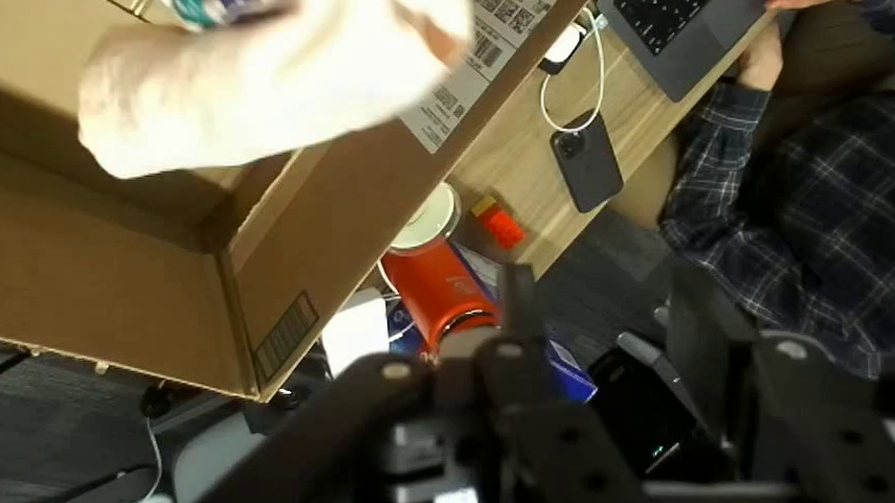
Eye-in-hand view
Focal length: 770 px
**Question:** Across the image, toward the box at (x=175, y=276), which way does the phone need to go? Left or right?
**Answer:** left

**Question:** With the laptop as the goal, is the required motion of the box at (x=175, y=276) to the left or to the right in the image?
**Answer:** right

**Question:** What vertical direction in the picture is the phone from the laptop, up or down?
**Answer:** down

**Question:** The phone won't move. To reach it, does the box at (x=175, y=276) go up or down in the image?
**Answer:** up

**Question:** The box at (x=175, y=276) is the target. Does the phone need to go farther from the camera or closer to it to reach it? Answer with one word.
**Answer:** closer

